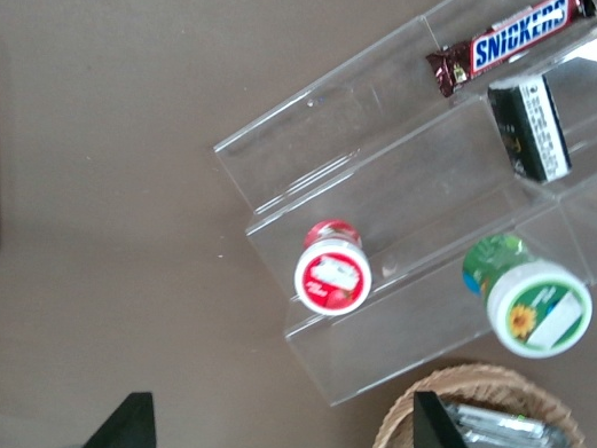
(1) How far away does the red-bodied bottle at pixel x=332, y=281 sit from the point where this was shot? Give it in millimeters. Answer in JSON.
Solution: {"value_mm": 316}
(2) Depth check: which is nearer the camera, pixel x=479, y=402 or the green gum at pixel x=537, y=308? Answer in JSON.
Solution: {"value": "green gum at pixel x=537, y=308"}
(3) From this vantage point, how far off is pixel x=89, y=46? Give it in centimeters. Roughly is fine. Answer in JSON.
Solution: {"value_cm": 46}
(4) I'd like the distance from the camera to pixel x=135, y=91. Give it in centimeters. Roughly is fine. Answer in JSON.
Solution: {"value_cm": 46}
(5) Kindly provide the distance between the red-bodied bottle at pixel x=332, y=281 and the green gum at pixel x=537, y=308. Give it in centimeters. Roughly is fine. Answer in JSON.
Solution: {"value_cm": 13}
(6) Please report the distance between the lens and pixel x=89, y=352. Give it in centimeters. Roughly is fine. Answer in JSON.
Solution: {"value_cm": 55}
